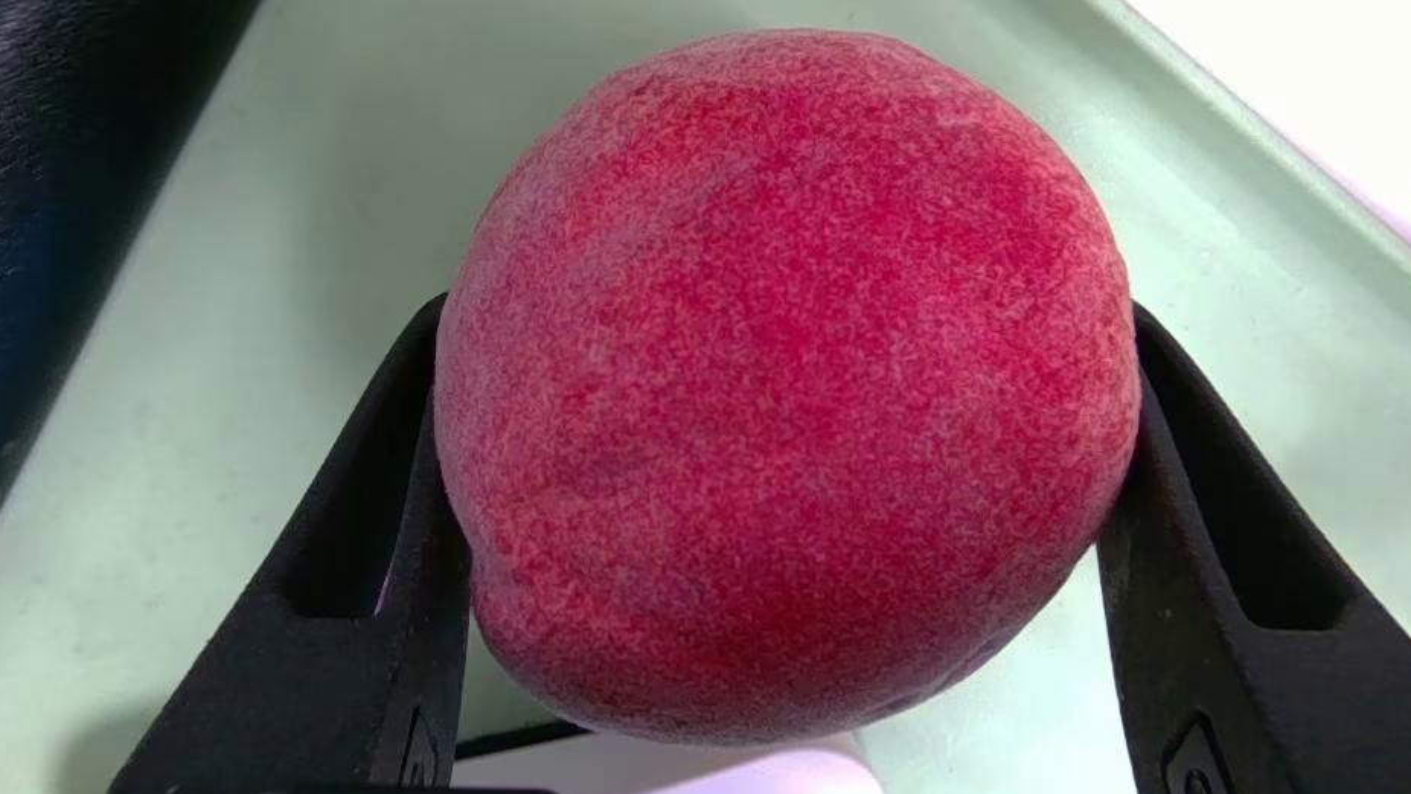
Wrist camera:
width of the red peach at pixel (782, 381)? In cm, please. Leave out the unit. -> 6.4
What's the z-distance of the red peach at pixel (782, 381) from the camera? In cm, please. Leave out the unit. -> 7.9
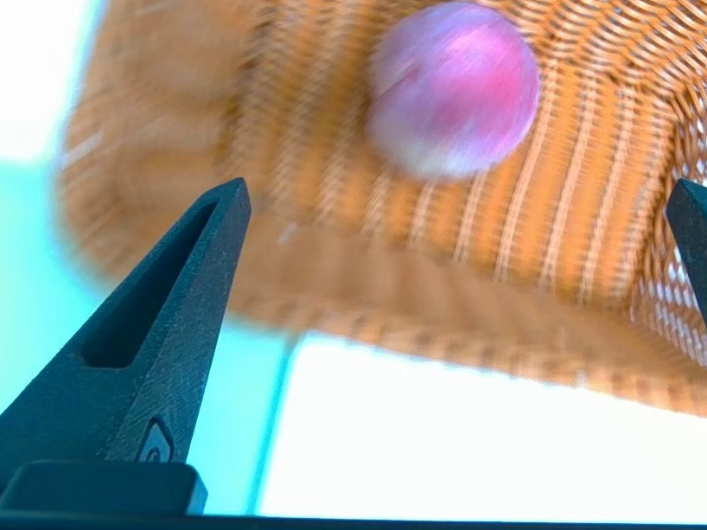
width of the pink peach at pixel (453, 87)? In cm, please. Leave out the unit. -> 7.1
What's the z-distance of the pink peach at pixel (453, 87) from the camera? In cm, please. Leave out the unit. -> 21.9
